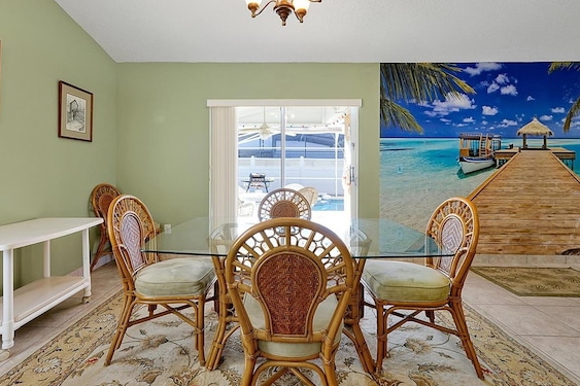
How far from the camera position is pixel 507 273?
143 inches

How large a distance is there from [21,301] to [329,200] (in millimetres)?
3532

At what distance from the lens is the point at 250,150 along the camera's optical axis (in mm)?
4214

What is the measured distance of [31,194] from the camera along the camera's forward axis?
96.8 inches

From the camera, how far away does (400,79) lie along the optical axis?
4.08m

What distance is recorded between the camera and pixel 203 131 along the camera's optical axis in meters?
3.96

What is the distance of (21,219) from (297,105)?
3.00m

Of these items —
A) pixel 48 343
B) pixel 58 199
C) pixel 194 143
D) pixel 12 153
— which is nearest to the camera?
pixel 48 343

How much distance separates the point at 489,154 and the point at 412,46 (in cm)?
177

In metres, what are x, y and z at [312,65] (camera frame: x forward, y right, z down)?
(3.96, 0.28, -1.60)

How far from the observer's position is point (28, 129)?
7.98 feet

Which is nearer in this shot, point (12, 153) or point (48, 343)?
point (48, 343)

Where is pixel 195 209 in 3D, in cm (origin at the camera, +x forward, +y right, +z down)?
(399, -122, 21)

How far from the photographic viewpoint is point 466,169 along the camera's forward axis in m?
4.19

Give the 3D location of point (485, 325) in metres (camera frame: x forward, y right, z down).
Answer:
(2.31, 1.39, 0.95)

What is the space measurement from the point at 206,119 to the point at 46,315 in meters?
2.62

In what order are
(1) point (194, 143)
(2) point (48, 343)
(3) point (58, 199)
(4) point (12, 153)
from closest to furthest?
1. (2) point (48, 343)
2. (4) point (12, 153)
3. (3) point (58, 199)
4. (1) point (194, 143)

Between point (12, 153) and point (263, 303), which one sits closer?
point (263, 303)

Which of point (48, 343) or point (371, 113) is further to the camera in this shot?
point (371, 113)

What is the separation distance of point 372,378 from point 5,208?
2678 mm

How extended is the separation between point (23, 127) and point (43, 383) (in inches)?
75.0

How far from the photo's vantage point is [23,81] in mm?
2371

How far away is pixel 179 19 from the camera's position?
2949 millimetres
